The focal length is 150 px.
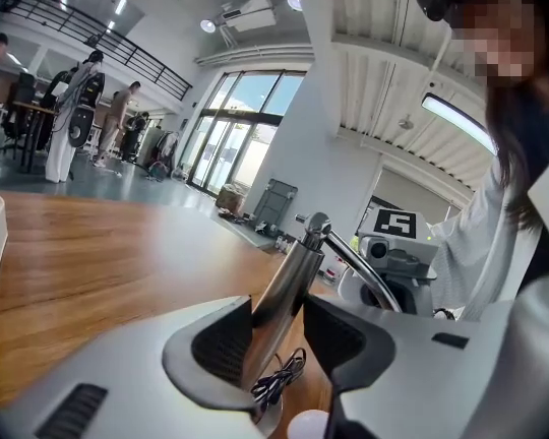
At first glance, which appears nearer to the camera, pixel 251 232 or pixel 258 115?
pixel 251 232

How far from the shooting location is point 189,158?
4370 mm

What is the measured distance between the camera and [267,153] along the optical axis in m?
3.183

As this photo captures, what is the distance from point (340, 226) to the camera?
2.646 m

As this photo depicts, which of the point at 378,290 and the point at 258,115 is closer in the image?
the point at 378,290

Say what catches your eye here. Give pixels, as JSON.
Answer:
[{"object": "coiled black cable", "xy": [280, 377]}, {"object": "joint", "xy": [316, 227]}]

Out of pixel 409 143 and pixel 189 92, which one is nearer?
pixel 409 143

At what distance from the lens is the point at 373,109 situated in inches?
67.60

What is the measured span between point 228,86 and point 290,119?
2.992 metres

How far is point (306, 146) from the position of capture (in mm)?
2898

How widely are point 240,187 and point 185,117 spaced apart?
3.319 m

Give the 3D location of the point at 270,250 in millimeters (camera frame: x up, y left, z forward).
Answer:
(-525, 61, 2552)

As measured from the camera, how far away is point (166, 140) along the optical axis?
3.901 meters

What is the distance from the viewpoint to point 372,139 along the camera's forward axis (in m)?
2.348

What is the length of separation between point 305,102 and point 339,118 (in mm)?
1158

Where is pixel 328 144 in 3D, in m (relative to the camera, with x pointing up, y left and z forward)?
(1.469, -1.060, 2.743)

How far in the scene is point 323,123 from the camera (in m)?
2.771

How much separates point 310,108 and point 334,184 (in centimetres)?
180.8
